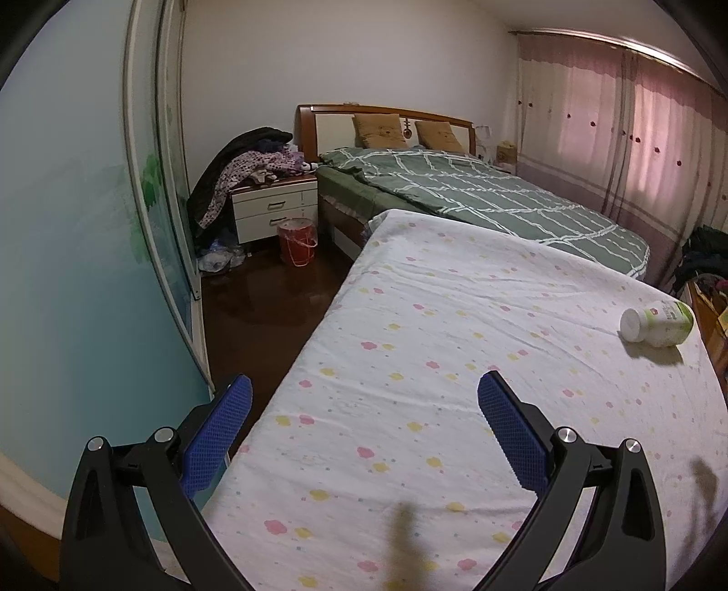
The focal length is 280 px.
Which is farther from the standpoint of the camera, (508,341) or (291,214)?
(291,214)

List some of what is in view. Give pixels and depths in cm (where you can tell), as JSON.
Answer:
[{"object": "green label", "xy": [658, 324]}, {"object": "red bucket", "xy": [297, 240], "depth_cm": 168.6}, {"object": "green-quilted bed", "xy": [478, 195], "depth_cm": 136.0}, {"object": "nightstand", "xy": [272, 207], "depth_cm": 168.6}, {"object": "mattress", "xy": [455, 363], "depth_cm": 19.7}]

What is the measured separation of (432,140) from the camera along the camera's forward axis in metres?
2.20

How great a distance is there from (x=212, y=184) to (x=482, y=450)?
1.94 meters

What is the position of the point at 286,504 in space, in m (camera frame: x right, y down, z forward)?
(-0.038, 0.106, 0.112)

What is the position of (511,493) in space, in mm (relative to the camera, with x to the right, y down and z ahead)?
(86, 112, 114)

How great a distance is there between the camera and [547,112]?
209.3cm

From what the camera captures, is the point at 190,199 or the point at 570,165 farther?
the point at 570,165

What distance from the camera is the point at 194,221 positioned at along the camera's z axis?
1.60m

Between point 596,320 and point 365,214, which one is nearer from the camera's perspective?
point 596,320

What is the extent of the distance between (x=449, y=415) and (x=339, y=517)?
0.09m

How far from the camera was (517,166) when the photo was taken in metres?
2.73

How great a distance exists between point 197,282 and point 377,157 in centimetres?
143.8

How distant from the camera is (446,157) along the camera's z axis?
6.819ft

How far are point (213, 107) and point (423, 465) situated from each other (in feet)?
7.35

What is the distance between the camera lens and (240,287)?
1580 mm

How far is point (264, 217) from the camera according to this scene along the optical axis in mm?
1698

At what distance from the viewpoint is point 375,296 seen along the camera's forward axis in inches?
10.22
